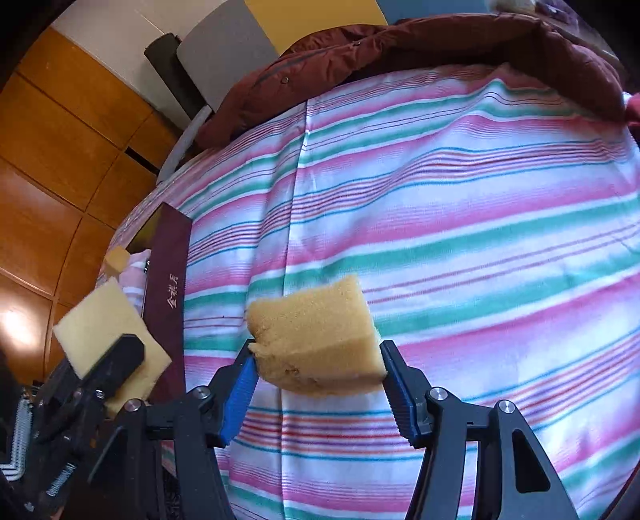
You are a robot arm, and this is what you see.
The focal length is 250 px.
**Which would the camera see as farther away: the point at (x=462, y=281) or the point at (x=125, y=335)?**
point at (x=462, y=281)

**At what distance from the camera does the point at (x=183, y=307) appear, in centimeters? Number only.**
24.3

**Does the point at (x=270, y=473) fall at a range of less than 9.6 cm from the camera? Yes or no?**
No.

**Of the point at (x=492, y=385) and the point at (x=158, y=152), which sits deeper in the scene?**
point at (x=158, y=152)

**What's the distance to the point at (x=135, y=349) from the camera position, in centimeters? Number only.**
10.3

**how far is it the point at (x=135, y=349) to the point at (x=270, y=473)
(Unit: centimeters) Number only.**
12.4

